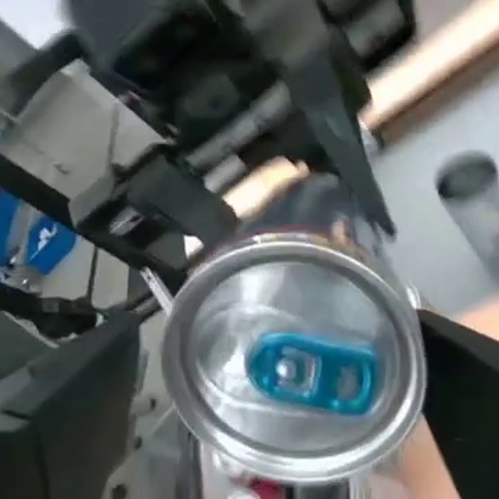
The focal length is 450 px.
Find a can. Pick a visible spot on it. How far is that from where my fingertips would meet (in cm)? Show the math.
Where the fingertips would meet: pixel (261, 328), depth ~ 10.9 cm
Can: pixel (294, 358), depth ~ 8.7 cm
Ahead = object depth - fingertip depth = 8.7 - 10.9 = -2.2 cm
Right of the fingertips ~ 0.4 cm
Down from the fingertips ~ 0.2 cm
Total distance = sqrt(ahead**2 + right**2 + down**2) = sqrt((-2.2)**2 + 0.4**2 + 0.2**2) = 2.2 cm
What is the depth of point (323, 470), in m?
0.090
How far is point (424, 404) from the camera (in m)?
0.091
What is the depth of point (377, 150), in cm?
71.3
